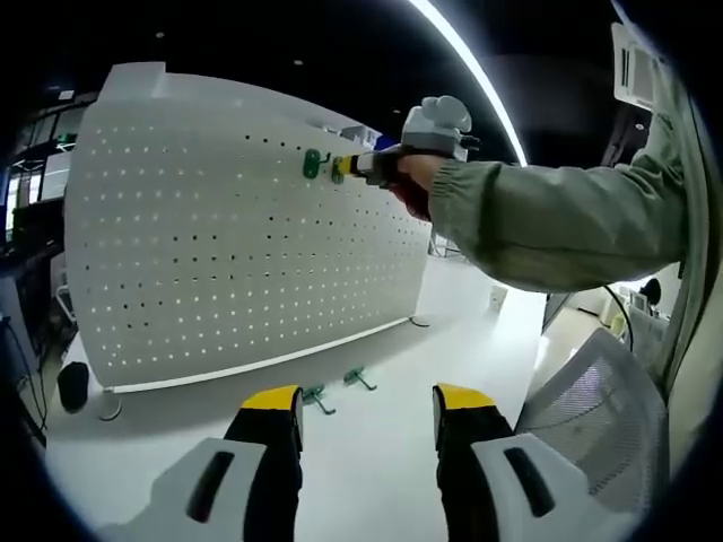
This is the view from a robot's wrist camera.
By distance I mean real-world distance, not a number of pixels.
Operator: Pixel <502, 177> to pixel <234, 282>, how far?
Robot: 32.1 cm
Operator: distance pixel <240, 323> and pixel <202, 250>
Robot: 11.7 cm
Operator: What's the distance from my viewpoint to pixel <240, 323>?
Robot: 29.9 cm
Operator: How much more distant than pixel <502, 177> is pixel <202, 250>?
Robot: 7.5 cm
Operator: Quick one: depth of pixel <234, 282>?
Robot: 28.0 cm
Operator: Looking at this photo, is pixel <442, 306> or pixel <548, 395> farther from where the picture was taken?
Robot: pixel <442, 306>
Operator: How far does pixel <216, 217> lie from the point of view of this shot?
Robot: 24.1 cm
